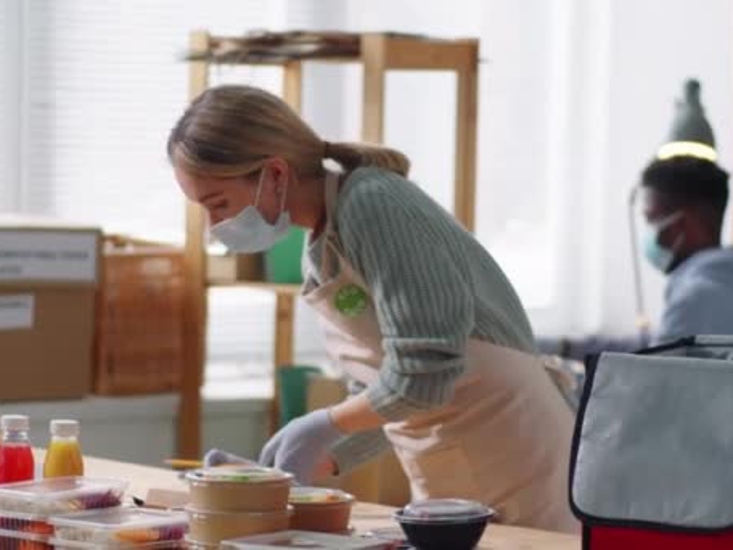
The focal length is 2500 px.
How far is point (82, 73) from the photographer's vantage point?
6001 millimetres

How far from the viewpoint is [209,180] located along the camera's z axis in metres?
3.69

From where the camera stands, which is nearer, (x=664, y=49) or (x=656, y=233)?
(x=656, y=233)

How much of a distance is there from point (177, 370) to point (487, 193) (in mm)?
1290

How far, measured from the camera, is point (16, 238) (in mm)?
5314

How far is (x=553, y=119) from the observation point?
273 inches

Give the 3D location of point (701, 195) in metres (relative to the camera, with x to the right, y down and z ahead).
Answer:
(0.69, -0.16, 5.17)

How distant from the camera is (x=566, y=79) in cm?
689

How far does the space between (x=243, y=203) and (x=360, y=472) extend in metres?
1.94

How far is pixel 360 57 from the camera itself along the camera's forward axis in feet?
18.2

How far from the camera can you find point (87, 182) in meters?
6.06

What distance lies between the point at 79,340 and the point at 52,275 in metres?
0.19

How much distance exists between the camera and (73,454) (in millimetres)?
3405

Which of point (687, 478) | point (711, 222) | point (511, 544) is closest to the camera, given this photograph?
point (687, 478)

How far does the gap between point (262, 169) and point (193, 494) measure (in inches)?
31.0

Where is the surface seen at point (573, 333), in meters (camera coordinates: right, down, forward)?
(0.57, 0.16, 6.93)

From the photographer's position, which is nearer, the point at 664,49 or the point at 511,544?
the point at 511,544

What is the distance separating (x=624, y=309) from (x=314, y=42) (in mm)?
1755

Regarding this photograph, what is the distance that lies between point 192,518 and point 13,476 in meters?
0.49

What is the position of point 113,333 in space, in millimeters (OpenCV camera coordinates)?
(-574, 133, 5686)

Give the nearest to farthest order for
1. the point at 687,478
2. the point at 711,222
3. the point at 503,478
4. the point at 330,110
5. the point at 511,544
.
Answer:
the point at 687,478, the point at 511,544, the point at 503,478, the point at 711,222, the point at 330,110

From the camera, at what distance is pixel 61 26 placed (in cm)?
594

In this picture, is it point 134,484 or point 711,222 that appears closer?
point 134,484
